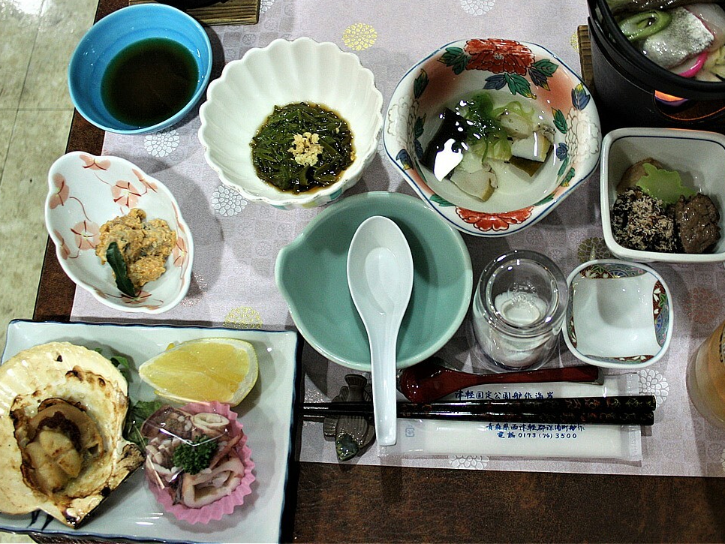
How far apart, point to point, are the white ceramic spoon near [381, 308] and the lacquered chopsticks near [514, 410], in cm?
10.5
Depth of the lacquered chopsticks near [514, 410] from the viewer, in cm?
46.4
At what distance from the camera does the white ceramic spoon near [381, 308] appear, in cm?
47.6
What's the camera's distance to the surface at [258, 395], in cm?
47.4
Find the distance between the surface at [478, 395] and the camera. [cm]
47.8
